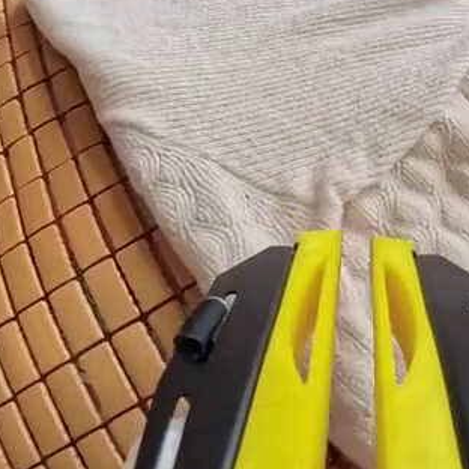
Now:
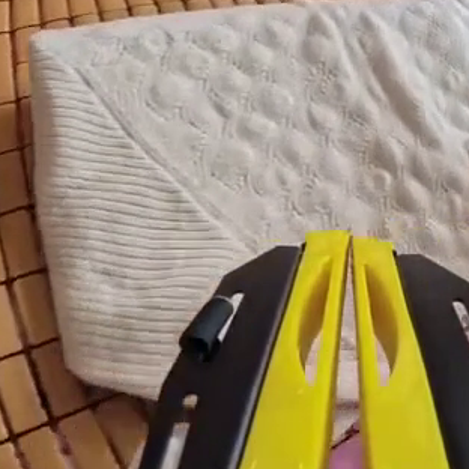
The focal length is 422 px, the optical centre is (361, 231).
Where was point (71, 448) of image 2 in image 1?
out of view
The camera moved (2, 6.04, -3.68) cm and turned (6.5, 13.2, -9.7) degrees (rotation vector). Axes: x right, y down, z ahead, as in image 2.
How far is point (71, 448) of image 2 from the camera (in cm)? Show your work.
Match in image 1: out of view, so can't triangulate
Depth ~ 17.1 cm
